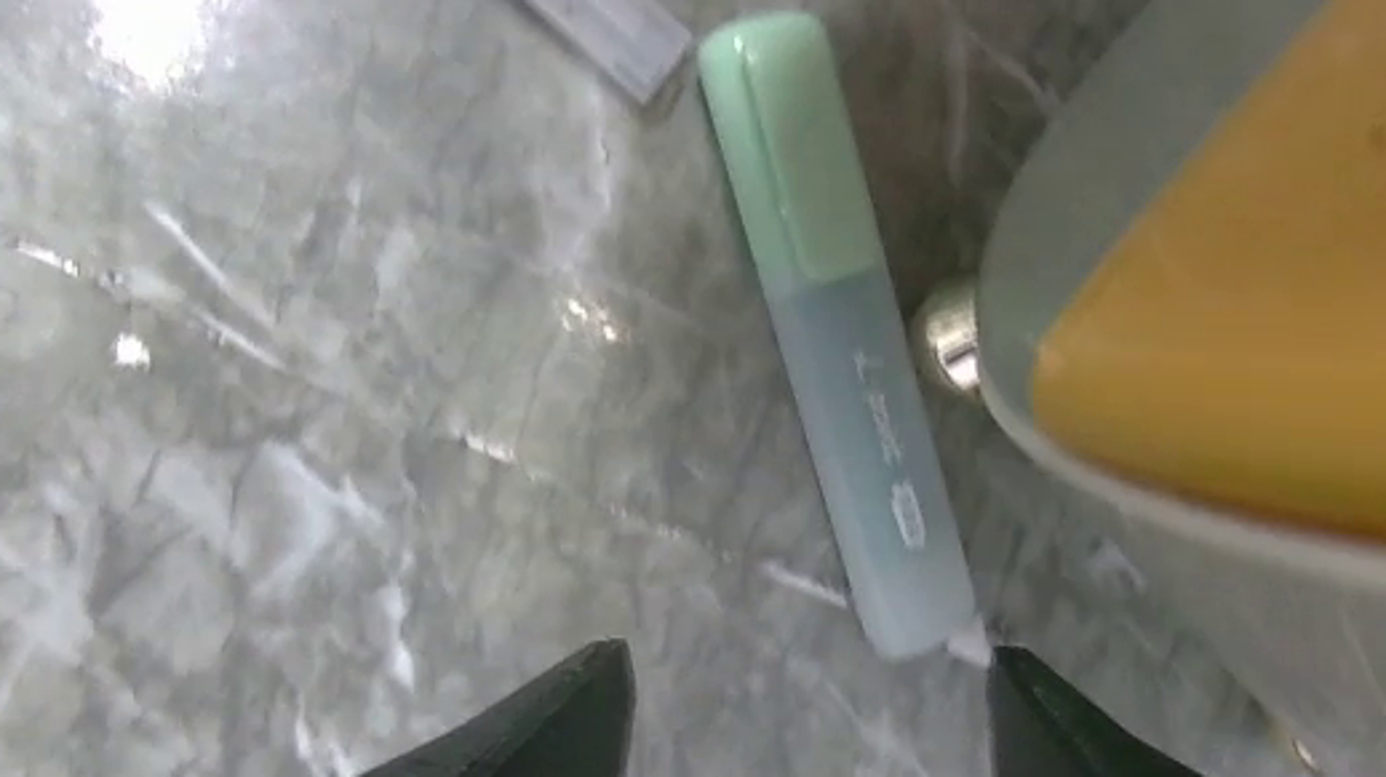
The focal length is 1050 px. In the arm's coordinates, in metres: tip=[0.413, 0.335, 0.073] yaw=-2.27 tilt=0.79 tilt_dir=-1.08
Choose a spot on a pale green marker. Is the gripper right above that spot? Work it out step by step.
Pale green marker: pixel (770, 70)
Where the gripper would land: (710, 592)
Offset right in the picture ≈ 0.009 m
Offset up in the picture ≈ 0.093 m
Picture right, in the arm's axes = (cos(yaw), sin(yaw)) = (cos(-2.27), sin(-2.27)) = (-0.644, -0.765)
Picture up, in the arm's axes = (-sin(yaw), cos(yaw)) = (0.765, -0.644)
Move = offset right × picture right + offset up × picture up = 0.009 × (-0.644, -0.765) + 0.093 × (0.765, -0.644) = (0.065, -0.067) m
Target = tip + move = (0.413, 0.335) + (0.065, -0.067) = (0.478, 0.268) m
Distance to move = √(0.065² + (-0.067)²) = 0.093 m
Lined up (within 0.02 m)? 0.093 ≥ 0.02, so no
